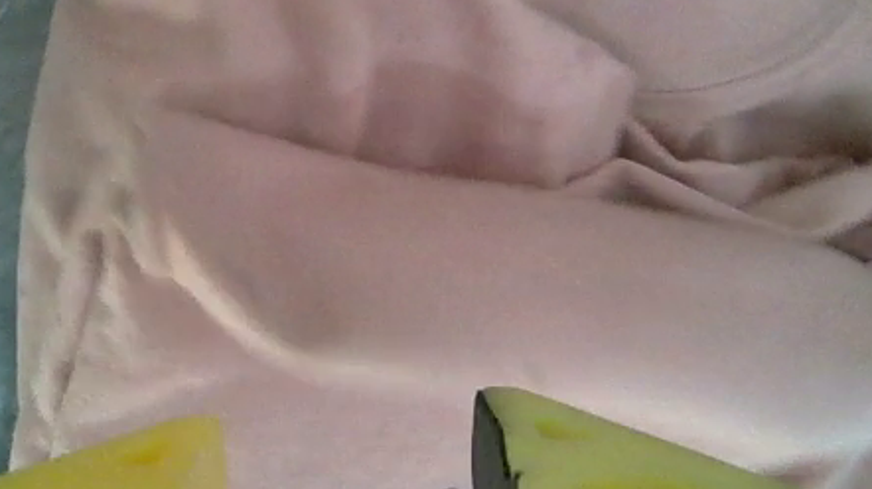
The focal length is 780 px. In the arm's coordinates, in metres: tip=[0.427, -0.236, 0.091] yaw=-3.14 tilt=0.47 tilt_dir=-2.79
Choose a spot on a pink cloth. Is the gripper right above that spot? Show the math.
Pink cloth: pixel (352, 182)
Where the gripper would land: (274, 334)
Error right in the image ≈ 0.019 m
Error up in the image ≈ 0.017 m
Image right, in the arm's axes = (cos(yaw), sin(yaw)) = (cos(-3.14), sin(-3.14)) = (-1.000, -0.002)
Image up, in the arm's axes = (-sin(yaw), cos(yaw)) = (0.002, -1.000)
Move = error right × image right + error up × image up = 0.019 × (-1.000, -0.002) + 0.017 × (0.002, -1.000) = (-0.019, -0.017) m
Target = tip + move = (0.427, -0.236) + (-0.019, -0.017) = (0.408, -0.253) m
Length of the move = √((-0.019)² + (-0.017)²) = 0.025 m
Lined up (within 0.02 m)? 0.025 ≥ 0.02, so no
